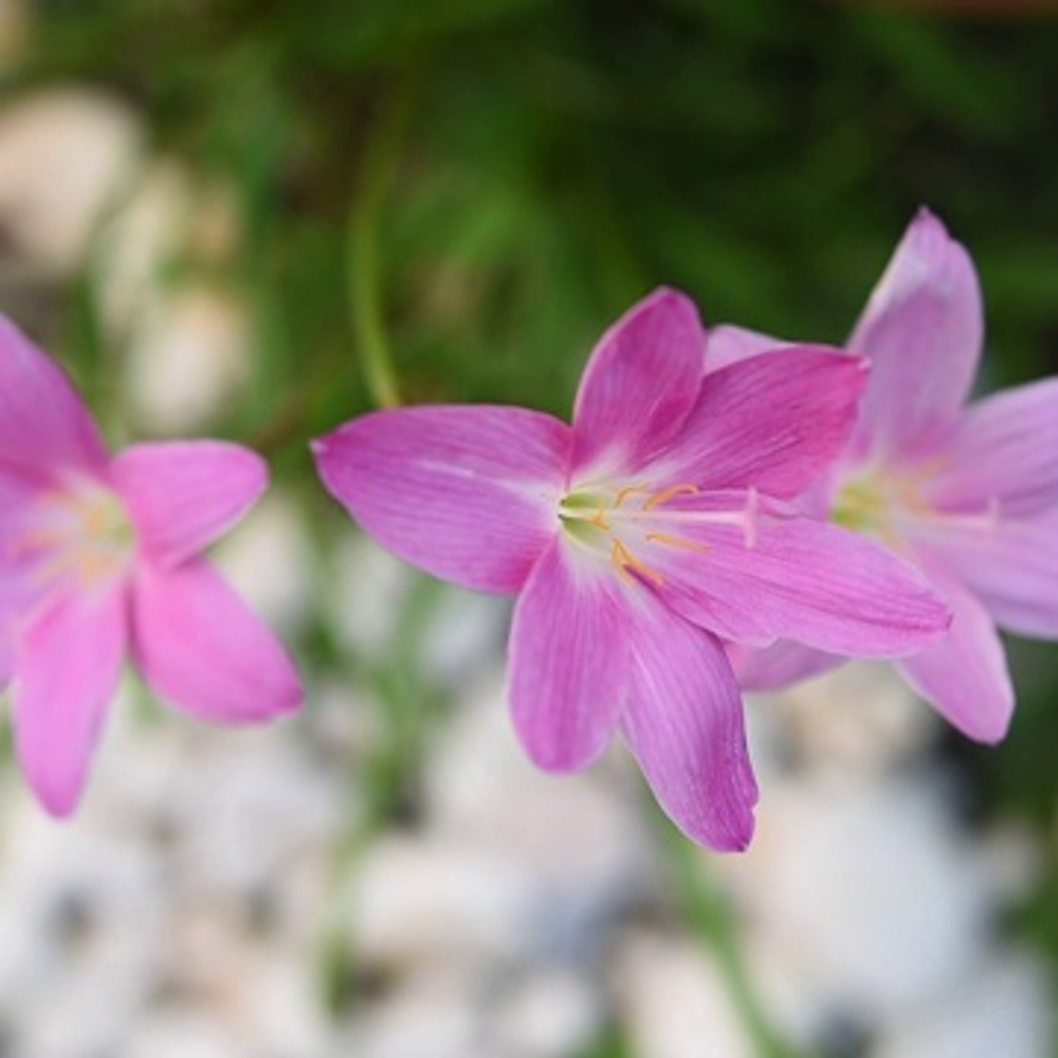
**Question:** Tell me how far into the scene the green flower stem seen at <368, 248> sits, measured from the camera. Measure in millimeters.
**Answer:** It's 374 mm away.

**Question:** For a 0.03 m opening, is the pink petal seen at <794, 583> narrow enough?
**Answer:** Yep.

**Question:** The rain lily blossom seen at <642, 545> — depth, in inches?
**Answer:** It's about 13 in away.

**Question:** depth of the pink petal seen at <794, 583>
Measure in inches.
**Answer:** Maybe 12 in.

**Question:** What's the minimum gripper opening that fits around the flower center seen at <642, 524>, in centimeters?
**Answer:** The flower center seen at <642, 524>: about 1 cm.

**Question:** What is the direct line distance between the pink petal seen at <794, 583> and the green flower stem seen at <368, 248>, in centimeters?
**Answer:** They're about 9 cm apart.

